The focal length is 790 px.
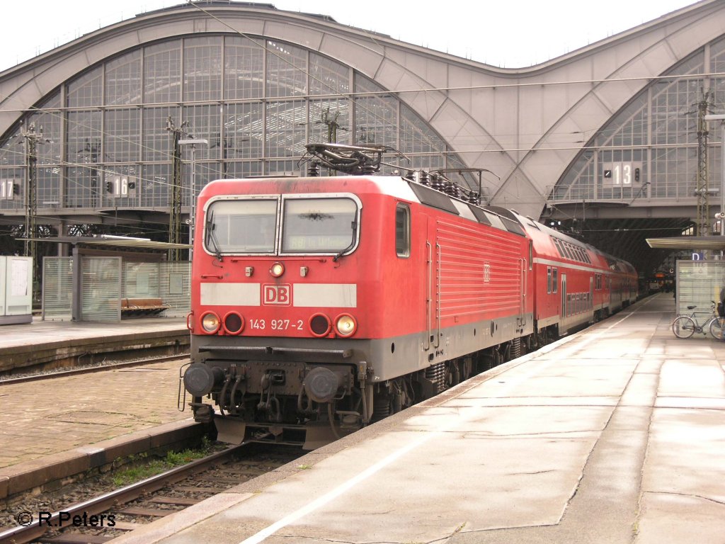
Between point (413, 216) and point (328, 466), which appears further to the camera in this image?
point (413, 216)

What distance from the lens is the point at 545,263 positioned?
71.2 feet

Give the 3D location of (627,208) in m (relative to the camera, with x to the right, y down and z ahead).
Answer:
(16.39, -3.92, 48.62)

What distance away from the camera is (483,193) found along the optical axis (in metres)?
48.4

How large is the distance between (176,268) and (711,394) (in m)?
24.0

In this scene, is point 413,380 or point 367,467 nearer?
point 367,467

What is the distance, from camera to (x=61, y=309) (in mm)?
27781

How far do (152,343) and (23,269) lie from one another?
498 centimetres

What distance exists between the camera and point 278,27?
178ft

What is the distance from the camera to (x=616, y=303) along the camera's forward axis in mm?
44031

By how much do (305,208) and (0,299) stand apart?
60.0 feet

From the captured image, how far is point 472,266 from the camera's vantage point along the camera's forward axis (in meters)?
13.3

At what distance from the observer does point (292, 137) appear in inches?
2066

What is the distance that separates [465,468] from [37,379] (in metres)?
11.4

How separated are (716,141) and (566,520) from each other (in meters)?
47.9

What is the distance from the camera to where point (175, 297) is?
3212cm

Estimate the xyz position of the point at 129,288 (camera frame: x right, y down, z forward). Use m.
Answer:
(-8.81, 0.63, 29.69)

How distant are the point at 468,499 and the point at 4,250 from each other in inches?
2720

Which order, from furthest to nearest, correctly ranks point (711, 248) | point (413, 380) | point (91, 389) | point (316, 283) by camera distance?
point (711, 248), point (91, 389), point (413, 380), point (316, 283)

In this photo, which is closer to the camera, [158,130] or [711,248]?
[711,248]

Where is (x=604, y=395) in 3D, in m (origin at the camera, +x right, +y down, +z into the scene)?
(3.40, 1.74, 11.07)

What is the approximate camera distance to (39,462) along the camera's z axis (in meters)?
7.96

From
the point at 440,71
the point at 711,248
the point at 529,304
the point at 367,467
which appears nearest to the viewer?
the point at 367,467
